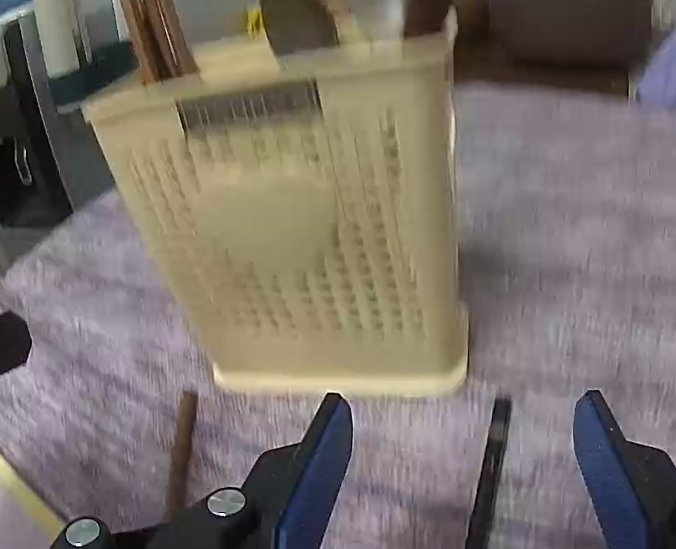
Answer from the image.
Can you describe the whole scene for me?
A cream plastic basket with slotted sides holds several upright items, including brown sticks, on a mottled purple-grey cloth. A brown stick and a black stick lie on the cloth near the dark gripper with blue pads. The background is blurry, with dark and pale objects beyond the cloth.
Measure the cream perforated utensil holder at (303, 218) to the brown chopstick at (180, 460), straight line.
around 0.134 metres
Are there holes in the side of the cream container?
Yes, its side has rows of small holes.
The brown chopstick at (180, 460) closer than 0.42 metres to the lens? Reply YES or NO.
YES
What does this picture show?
A cream perforated plastic holder with utensils in it stands on a purplish-grey cloth, with thin brown and black sticks lying in front of it and gripper fingers at the bottom edge.
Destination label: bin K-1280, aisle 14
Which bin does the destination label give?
The label gives bin K-1280.
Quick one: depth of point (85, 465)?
around 0.238 metres
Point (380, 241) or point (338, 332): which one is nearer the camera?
point (380, 241)
